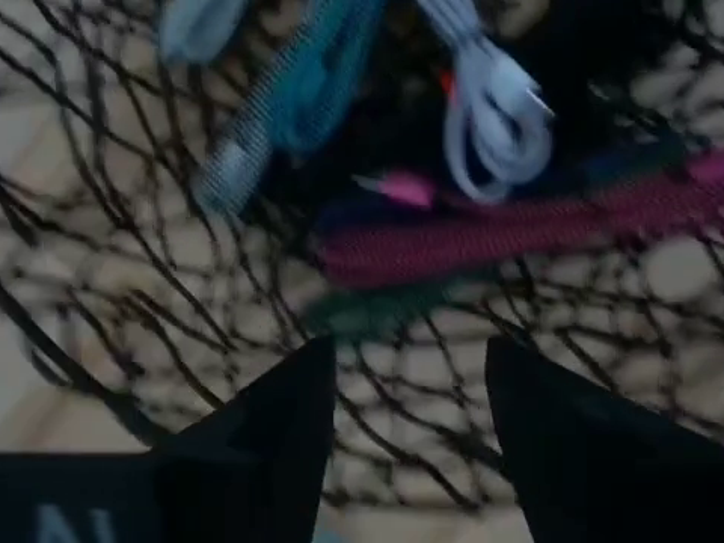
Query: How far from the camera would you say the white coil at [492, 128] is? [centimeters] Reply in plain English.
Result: The estimated depth of the white coil at [492, 128] from the camera is 17.7 cm.
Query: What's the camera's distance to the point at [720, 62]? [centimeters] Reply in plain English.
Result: Relative to the camera, the point at [720, 62] sits at a depth of 22.4 cm.
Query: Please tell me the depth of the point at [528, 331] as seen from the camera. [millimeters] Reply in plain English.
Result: The distance from the camera to the point at [528, 331] is 250 mm.
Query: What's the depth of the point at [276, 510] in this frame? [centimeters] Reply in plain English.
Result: From the viewpoint of this photo, the point at [276, 510] is 6.2 cm away.
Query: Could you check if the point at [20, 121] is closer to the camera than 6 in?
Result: no
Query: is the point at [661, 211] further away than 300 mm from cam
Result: no
